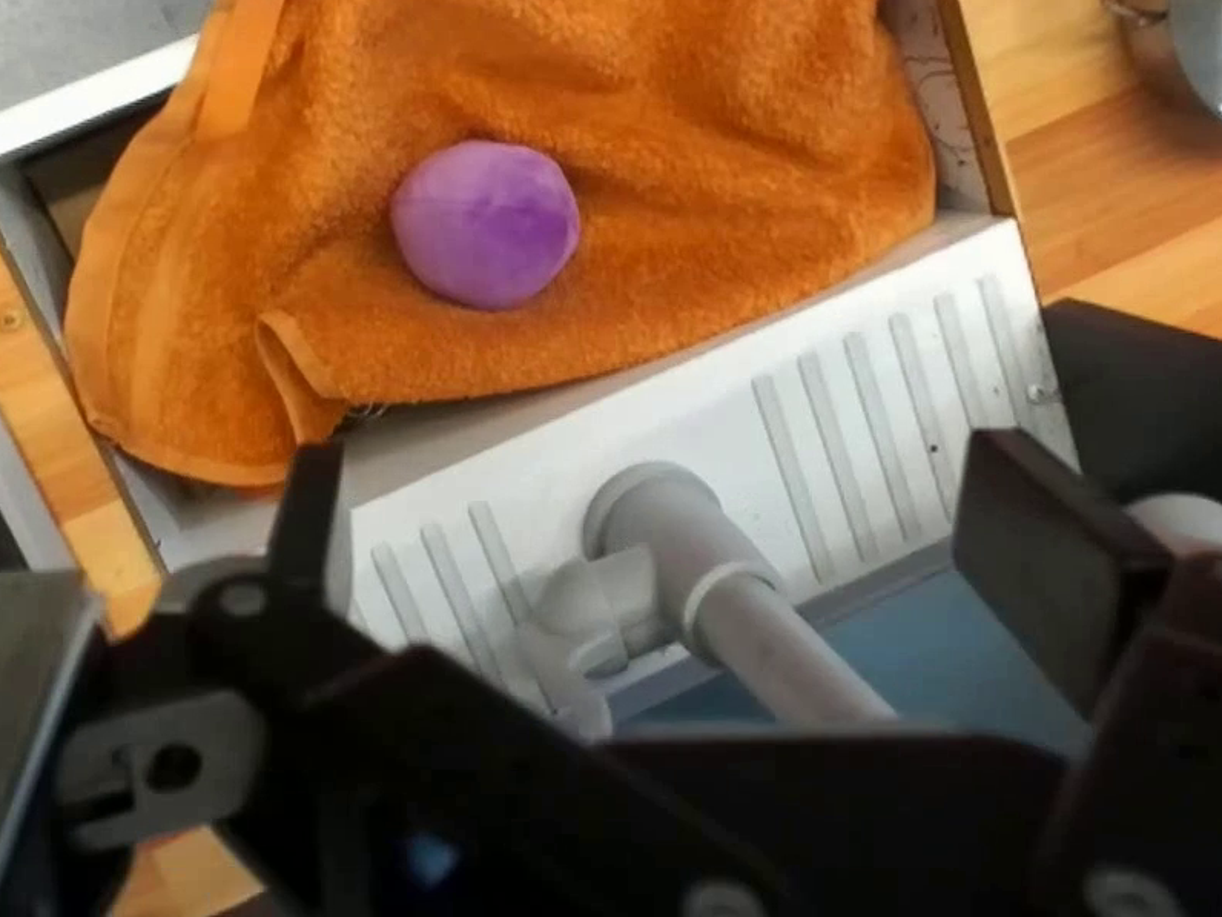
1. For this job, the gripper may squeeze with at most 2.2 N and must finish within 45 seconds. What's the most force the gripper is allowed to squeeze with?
The gripper may squeeze with at most 2.2 N.
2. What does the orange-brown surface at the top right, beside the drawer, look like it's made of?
Wood, or something wood-patterned
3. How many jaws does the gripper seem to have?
Two
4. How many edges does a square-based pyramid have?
Eight edges
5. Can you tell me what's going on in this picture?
A dark gripper is positioned over an open white drawer with a rounded purple object resting on fuzzy orange fabric inside.
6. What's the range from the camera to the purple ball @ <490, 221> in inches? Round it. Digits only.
15
